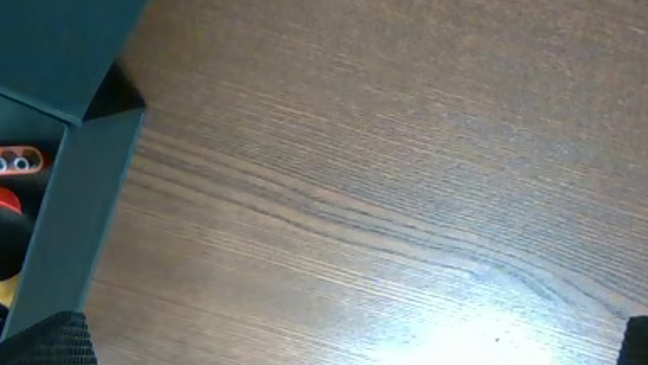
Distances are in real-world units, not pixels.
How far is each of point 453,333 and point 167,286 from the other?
18.3 centimetres

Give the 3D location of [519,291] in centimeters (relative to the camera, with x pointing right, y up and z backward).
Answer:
(12.2, -6.8, -34.0)

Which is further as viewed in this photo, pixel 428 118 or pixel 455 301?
pixel 455 301

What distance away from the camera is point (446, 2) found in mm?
299

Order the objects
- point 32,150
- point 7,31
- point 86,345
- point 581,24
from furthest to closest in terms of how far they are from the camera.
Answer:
point 32,150 > point 581,24 > point 7,31 > point 86,345

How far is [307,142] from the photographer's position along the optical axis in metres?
0.324

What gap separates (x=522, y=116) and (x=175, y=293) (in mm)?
239

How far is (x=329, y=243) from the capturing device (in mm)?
339

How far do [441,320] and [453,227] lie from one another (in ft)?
0.202

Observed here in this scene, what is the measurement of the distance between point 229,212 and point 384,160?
0.099m

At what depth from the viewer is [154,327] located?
1.188 ft

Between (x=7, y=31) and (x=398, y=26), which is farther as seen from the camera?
(x=398, y=26)

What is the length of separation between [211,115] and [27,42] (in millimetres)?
104

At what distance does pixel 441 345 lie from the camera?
0.352 meters

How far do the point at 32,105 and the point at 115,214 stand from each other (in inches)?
4.47

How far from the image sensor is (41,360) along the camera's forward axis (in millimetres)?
84

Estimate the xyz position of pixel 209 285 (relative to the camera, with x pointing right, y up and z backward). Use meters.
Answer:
(-0.071, -0.064, -0.352)

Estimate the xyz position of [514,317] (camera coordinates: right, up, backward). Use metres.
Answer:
(0.120, -0.085, -0.344)

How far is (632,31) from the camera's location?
296 millimetres

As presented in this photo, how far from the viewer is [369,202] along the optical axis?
331 millimetres

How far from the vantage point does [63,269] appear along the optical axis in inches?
12.16

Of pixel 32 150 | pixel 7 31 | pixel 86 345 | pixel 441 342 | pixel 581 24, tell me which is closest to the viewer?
pixel 86 345

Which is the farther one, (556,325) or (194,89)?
(556,325)
